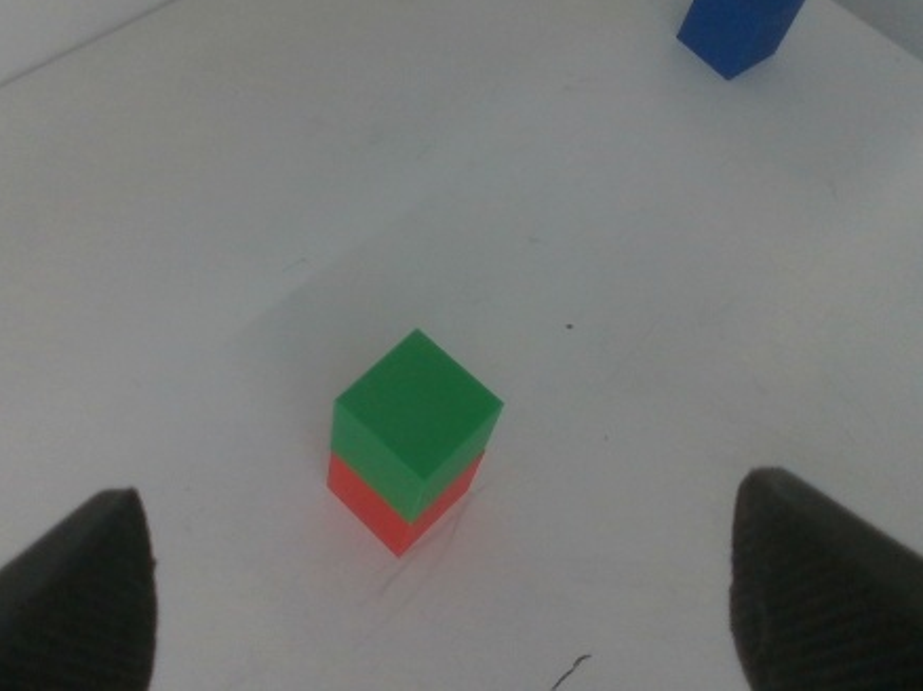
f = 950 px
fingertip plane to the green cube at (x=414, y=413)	23.3 cm
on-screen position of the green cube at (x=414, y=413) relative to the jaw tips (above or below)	above
